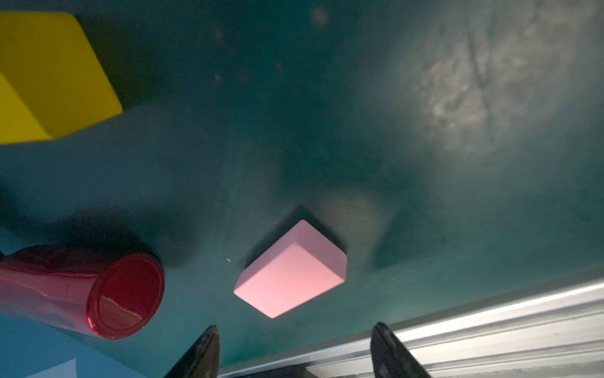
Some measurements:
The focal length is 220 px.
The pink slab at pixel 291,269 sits 10.2 cm from the camera.
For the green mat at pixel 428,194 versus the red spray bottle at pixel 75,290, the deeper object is the red spray bottle.
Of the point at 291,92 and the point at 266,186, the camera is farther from the point at 266,186.
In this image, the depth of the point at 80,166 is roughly 11.7 cm.
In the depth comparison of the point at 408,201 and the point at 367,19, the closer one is the point at 367,19.
